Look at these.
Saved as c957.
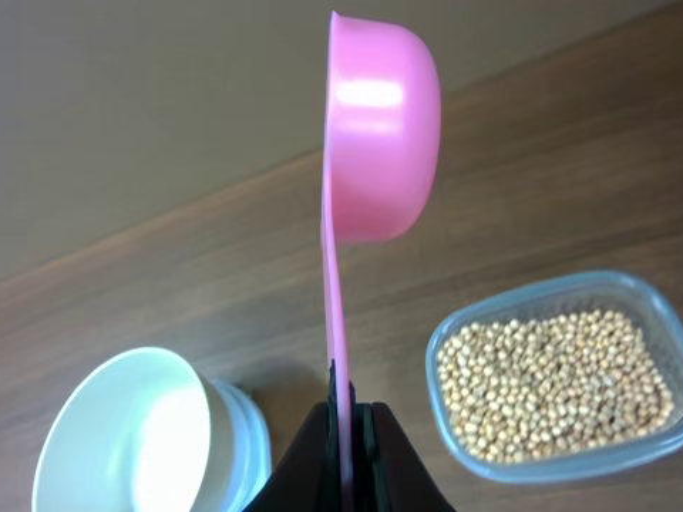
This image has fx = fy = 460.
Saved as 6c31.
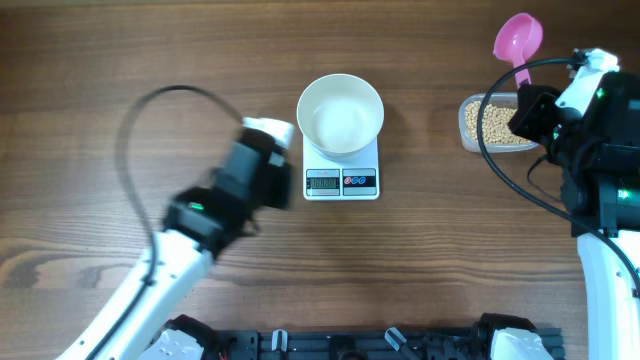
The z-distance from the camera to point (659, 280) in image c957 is 35.5 centimeters.
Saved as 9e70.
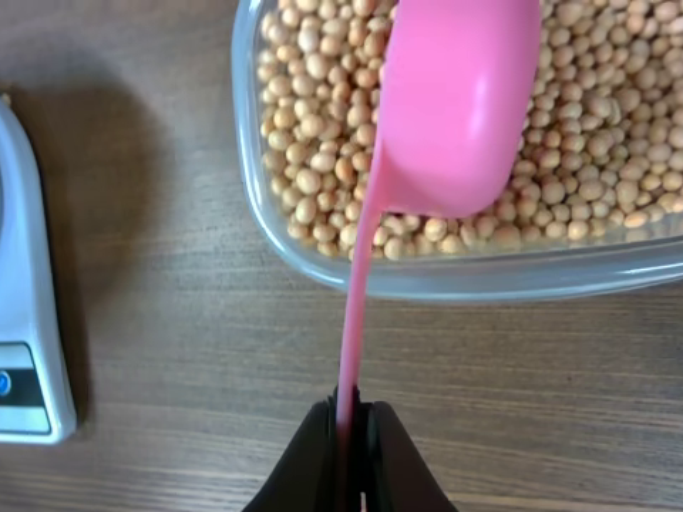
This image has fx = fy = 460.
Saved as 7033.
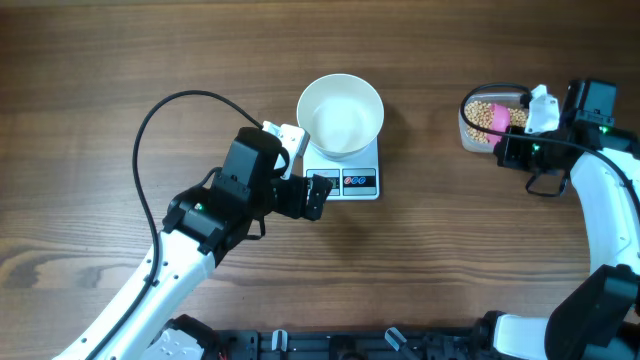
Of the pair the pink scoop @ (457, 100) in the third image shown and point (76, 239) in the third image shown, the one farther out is point (76, 239) in the third image shown.
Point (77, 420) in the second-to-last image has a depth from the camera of 27.2 centimeters.
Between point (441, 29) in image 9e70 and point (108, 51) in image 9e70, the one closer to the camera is point (441, 29) in image 9e70.
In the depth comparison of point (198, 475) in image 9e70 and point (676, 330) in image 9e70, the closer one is point (676, 330) in image 9e70.
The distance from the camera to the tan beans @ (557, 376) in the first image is 31.1 centimeters.
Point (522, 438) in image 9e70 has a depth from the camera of 19.6 centimeters.
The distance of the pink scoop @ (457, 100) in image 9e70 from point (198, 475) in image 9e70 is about 23.3 centimeters.
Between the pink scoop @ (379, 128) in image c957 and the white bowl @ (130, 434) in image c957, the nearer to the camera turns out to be the pink scoop.
